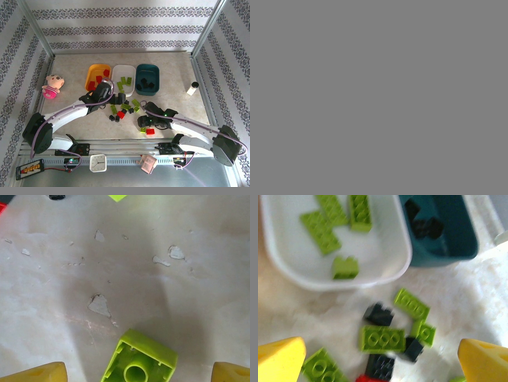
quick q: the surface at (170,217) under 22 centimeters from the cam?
Yep
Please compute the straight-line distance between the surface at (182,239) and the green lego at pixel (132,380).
8.1 centimeters
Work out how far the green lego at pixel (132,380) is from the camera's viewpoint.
11.6 centimeters
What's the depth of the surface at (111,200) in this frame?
13.0 centimeters
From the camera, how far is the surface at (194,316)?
12.2 centimeters
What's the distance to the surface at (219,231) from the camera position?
11.4 centimeters
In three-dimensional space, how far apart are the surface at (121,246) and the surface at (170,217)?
3.3 centimeters
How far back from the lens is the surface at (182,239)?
12.0 centimeters
